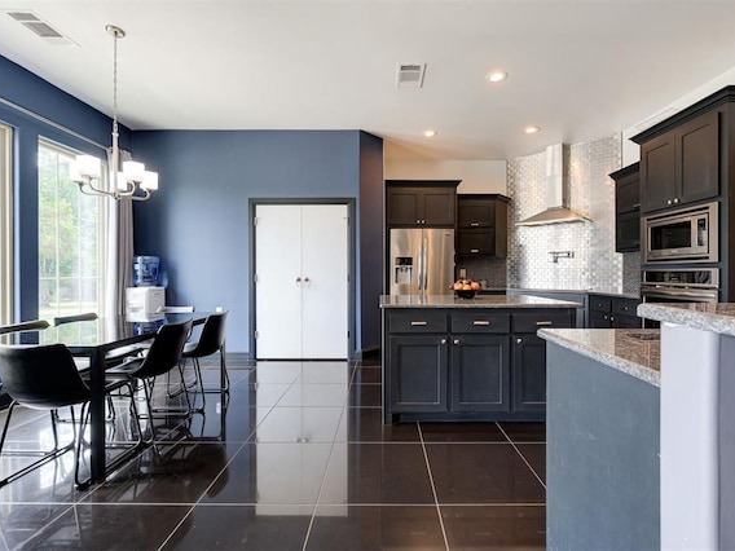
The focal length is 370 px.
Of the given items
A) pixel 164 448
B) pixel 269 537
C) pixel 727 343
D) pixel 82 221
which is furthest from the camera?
pixel 82 221

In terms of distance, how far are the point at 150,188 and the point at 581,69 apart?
3.94 meters

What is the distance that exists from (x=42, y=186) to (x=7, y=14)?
1581 millimetres

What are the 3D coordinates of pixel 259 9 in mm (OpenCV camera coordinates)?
(-742, -1838, 2590)

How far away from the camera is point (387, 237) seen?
5504 mm

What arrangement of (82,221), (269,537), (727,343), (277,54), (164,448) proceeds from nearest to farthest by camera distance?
(727,343) < (269,537) < (164,448) < (277,54) < (82,221)

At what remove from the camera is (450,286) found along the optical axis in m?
5.39

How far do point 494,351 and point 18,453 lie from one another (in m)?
3.24

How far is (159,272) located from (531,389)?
4601mm

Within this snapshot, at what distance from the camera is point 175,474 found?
2.17m

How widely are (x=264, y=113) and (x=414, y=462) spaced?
3975 mm

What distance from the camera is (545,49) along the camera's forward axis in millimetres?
2962

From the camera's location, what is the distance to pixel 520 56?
306 cm

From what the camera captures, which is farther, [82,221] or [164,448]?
[82,221]

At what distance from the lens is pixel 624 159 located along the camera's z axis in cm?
471

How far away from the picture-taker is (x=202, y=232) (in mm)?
4977

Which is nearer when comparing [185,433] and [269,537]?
[269,537]

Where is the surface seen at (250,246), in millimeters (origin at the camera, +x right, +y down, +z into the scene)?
(-1537, -385, 4952)

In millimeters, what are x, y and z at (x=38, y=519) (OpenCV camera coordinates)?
(-1542, 1145, 1801)

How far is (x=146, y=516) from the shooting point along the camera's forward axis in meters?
1.81

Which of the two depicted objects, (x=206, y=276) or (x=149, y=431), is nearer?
(x=149, y=431)

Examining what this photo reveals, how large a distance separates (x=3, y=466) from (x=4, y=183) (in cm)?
247

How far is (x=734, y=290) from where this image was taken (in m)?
2.49
